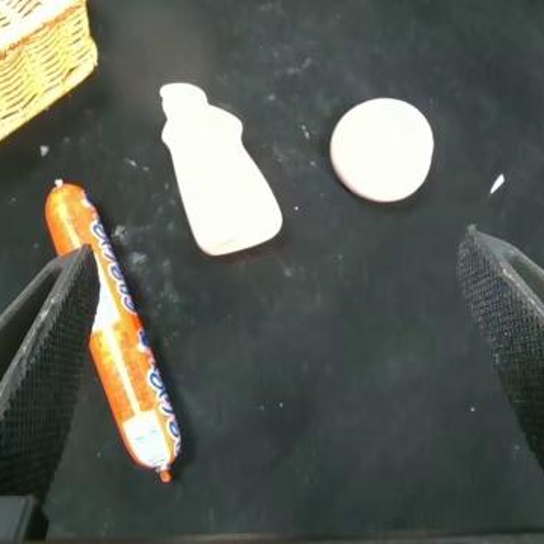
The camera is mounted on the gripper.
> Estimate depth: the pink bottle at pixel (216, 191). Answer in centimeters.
29.2 cm
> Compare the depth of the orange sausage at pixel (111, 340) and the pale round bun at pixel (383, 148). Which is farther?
the pale round bun
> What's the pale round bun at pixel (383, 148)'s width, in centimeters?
6.6 cm
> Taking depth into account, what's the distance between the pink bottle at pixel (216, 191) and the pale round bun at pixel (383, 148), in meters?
0.114 m
